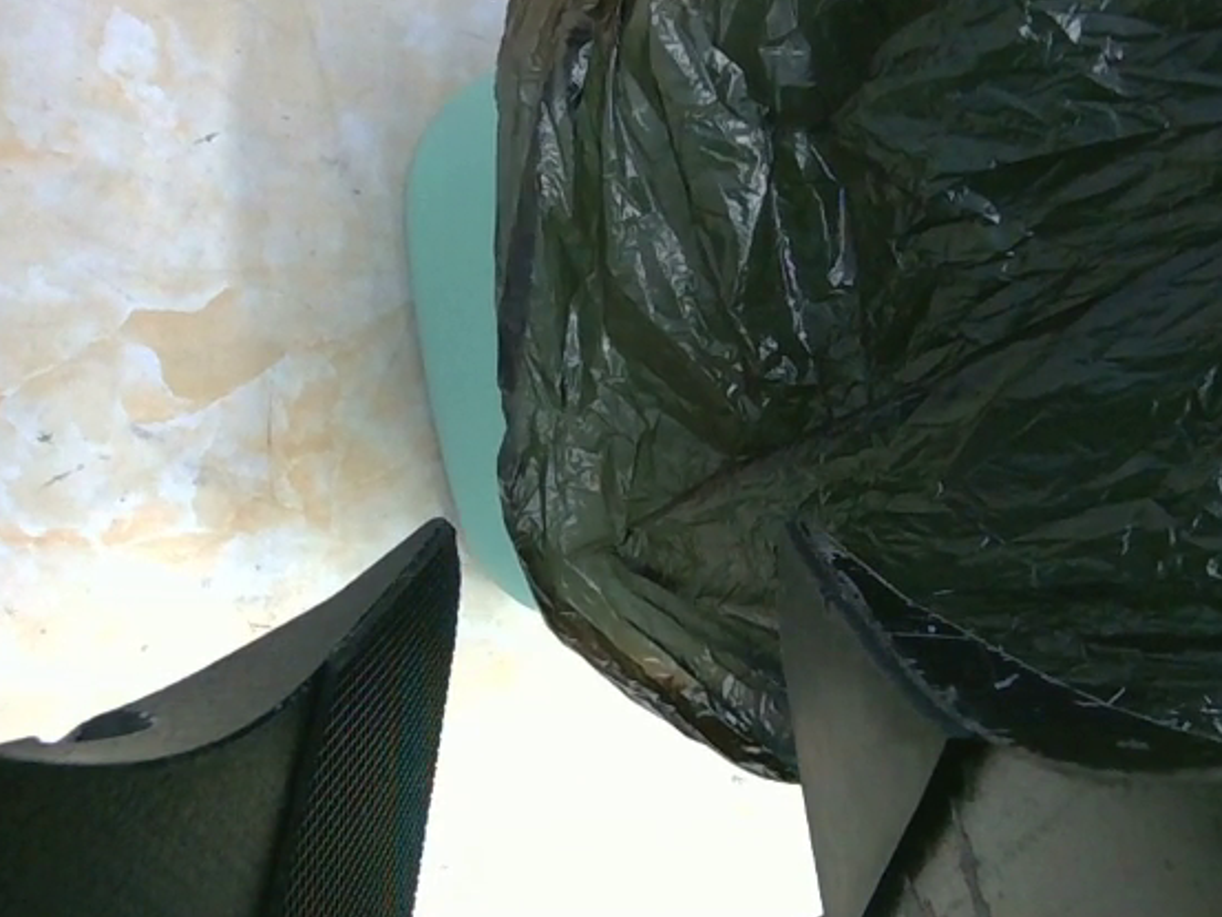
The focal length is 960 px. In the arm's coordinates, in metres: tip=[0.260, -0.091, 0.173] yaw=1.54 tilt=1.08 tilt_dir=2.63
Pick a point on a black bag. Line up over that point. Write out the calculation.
Black bag: at (1022, 184)
Where the gripper would land: (253, 500)
Gap right in the picture: about 0.021 m
Gap up in the picture: about 0.050 m
Picture right, in the arm's axes = (cos(yaw), sin(yaw)) = (cos(1.54), sin(1.54)) = (0.031, 1.000)
Picture up, in the arm's axes = (-sin(yaw), cos(yaw)) = (-1.000, 0.031)
Move = gap right * picture right + gap up * picture up = 0.021 * (0.031, 1.000) + 0.050 * (-1.000, 0.031) = (-0.049, 0.023) m
Goal = tip + move = (0.260, -0.091) + (-0.049, 0.023) = (0.211, -0.068) m
Distance to move = sqrt((-0.049)^2 + 0.023^2) = 0.054 m
Lined up before moving (within 0.02 m)? 0.054 >= 0.02, so no
